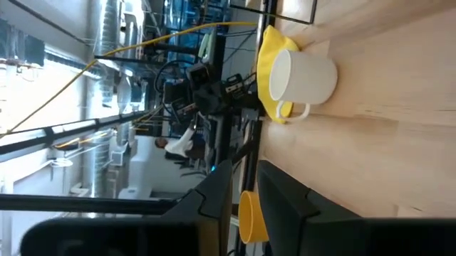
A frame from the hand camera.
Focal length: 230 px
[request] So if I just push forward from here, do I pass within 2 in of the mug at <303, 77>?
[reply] no
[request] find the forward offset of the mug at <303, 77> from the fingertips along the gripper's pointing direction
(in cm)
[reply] 26.6 cm
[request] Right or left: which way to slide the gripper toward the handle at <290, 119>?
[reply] right
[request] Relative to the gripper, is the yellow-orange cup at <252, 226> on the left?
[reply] no
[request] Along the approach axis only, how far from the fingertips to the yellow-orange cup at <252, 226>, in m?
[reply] 0.186 m
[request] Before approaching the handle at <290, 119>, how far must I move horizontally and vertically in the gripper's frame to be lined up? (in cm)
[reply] right: 12.9 cm and down: 9.8 cm
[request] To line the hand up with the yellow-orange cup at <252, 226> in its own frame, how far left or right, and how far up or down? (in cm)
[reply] right: 3.2 cm and down: 21.2 cm
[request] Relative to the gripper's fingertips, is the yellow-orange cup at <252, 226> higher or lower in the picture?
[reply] lower
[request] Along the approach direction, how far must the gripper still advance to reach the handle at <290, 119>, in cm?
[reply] 37.3 cm
